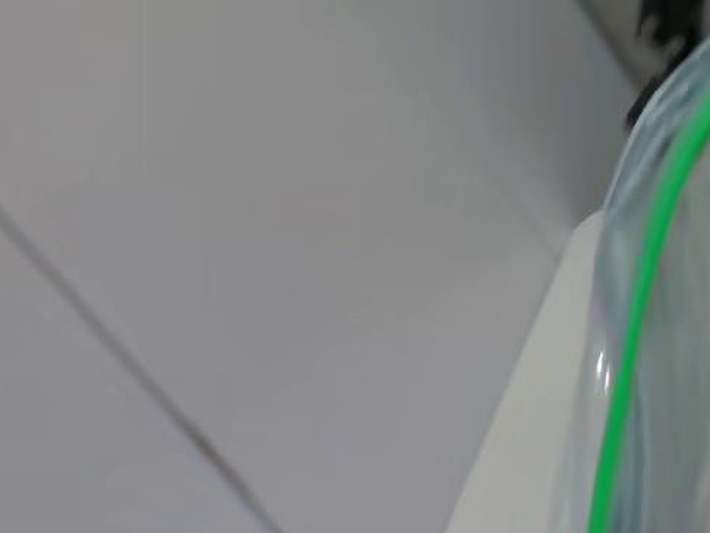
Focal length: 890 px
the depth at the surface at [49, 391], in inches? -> Roughly 14.6 inches
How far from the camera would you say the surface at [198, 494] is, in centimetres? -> Roughly 41.3 centimetres
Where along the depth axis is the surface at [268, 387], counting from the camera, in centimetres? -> Roughly 46.8 centimetres
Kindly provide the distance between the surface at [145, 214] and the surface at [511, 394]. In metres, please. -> Roughly 0.313 metres
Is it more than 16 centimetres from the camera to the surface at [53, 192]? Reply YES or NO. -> YES
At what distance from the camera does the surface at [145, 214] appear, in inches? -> Roughly 17.3 inches
